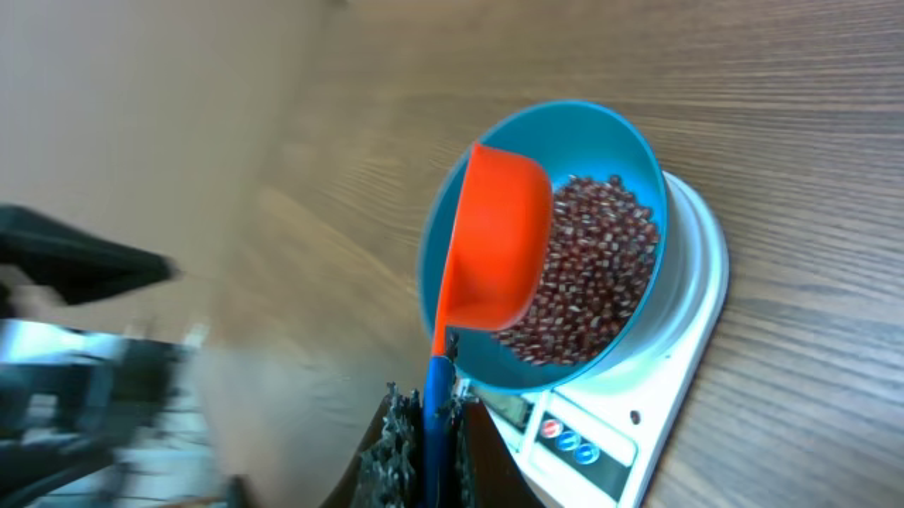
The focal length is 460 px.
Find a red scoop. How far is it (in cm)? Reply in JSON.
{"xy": [493, 242], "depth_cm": 13.3}
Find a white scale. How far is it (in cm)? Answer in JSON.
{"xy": [701, 305], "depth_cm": 25.3}
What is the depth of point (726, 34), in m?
0.31
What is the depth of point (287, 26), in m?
0.87
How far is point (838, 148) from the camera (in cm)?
24.8
